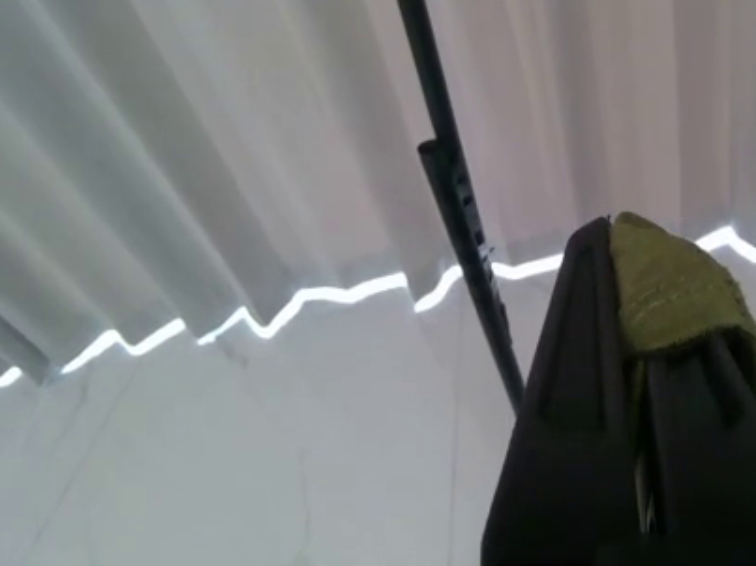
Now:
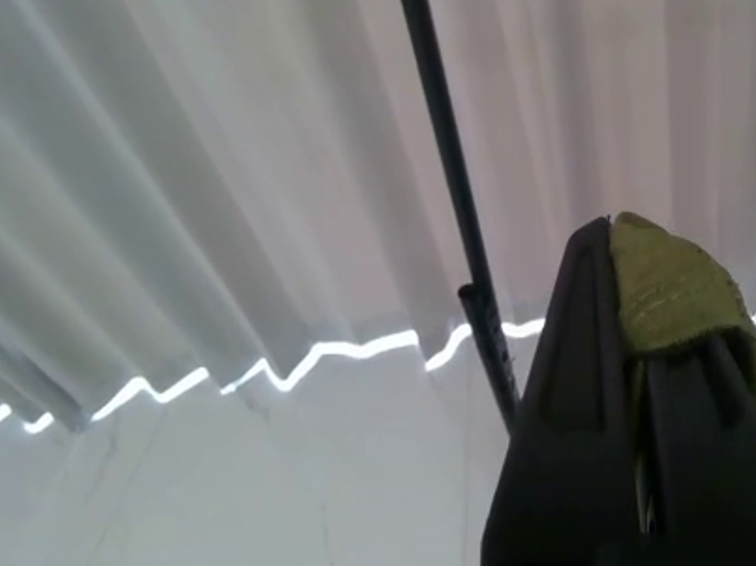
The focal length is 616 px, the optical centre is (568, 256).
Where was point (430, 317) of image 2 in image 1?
[419, 257]
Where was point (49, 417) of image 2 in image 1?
[17, 370]
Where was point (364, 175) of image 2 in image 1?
[341, 93]
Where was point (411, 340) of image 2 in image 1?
[400, 282]
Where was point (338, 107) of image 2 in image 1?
[309, 13]
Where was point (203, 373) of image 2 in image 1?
[180, 324]
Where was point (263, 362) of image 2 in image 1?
[243, 310]
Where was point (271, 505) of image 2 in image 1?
[248, 455]
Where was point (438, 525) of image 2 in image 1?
[426, 473]
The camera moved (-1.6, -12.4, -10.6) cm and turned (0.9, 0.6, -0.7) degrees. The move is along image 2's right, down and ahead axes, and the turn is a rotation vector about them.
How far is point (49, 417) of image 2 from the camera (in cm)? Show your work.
Match in image 1: (17, 370)
Lens distortion: too large to triangulate
Depth ~ 147.3 cm
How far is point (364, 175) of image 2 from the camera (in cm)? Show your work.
Match in image 1: (341, 93)
Lens distortion: small
Without the rotation = (341, 93) rotated by (-0.9, -0.6, 0.7) degrees = (337, 100)
Disparity in y = 100 - 175 = -75 px
Pixels from centre = 100 - 256 = -156 px
Depth = (focal length * move down - pixels from centre * move ahead) / disparity = (616 * (-12.4) - (-156) * (-10.6)) / (-75) = (-7638.4 - 1653.6) / (-75) = -9292 / (-75) = 123.9 cm
